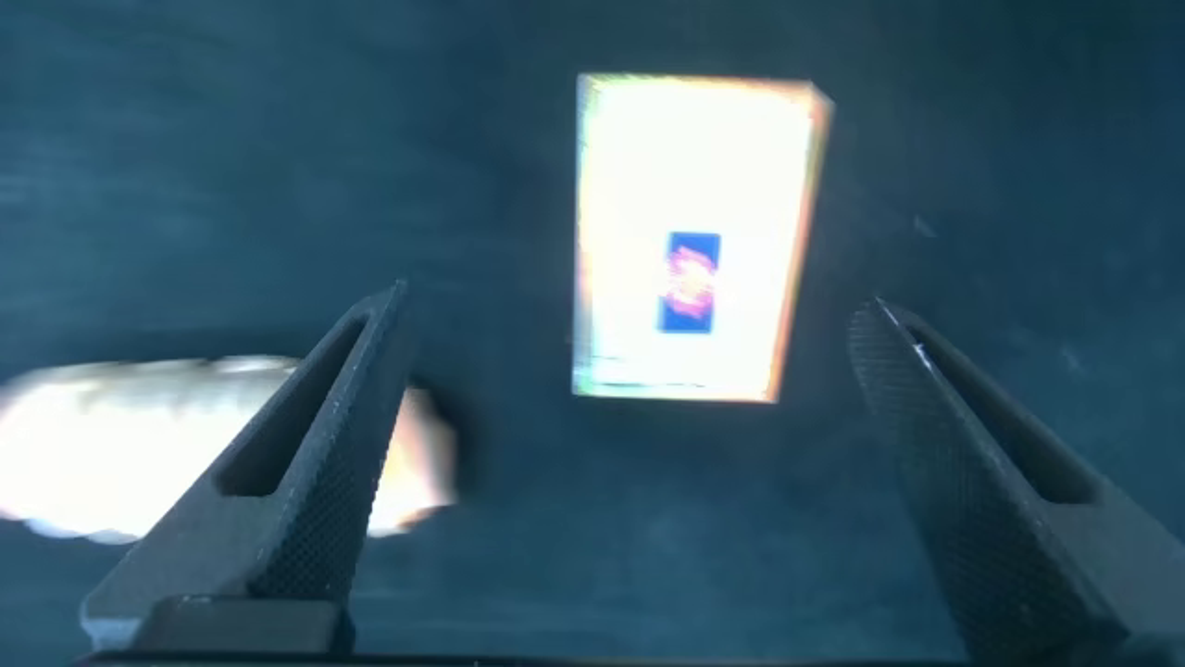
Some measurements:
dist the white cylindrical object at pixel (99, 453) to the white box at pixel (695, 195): 8 inches
